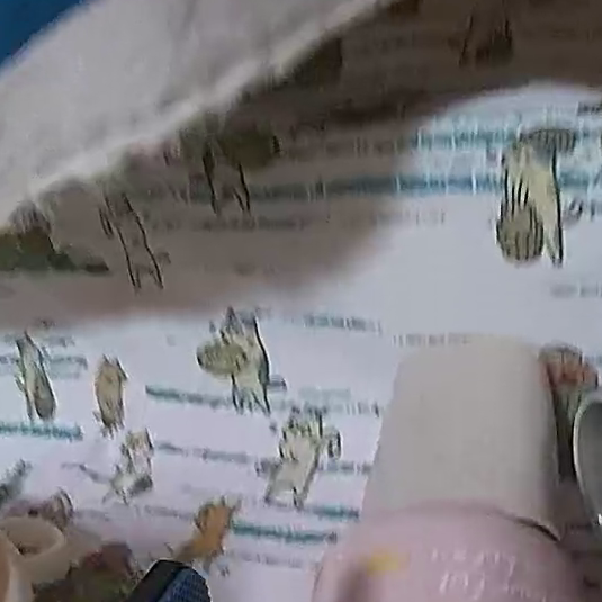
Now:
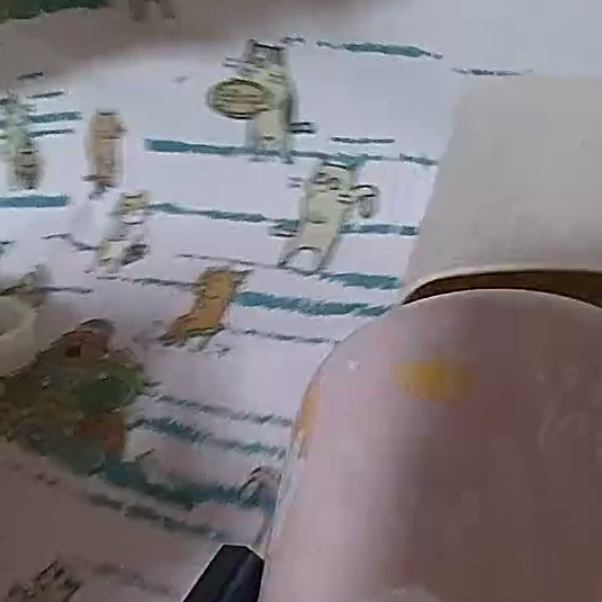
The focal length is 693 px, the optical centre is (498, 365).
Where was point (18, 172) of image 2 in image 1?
[34, 404]
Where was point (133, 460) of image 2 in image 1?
out of view
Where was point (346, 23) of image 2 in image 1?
[303, 298]
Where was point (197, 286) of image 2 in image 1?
[197, 517]
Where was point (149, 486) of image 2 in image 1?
out of view
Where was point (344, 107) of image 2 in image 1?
[307, 365]
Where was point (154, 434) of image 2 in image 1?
out of view
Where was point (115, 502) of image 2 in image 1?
out of view
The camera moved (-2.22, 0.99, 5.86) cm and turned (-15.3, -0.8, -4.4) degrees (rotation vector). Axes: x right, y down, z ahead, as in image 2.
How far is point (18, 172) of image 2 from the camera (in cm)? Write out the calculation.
Match in image 1: (34, 404)
Lens distortion: too large to triangulate
Depth: about 29.3 cm
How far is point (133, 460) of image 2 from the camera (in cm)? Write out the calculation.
Match in image 1: out of view, so can't triangulate
Depth: about 19.9 cm
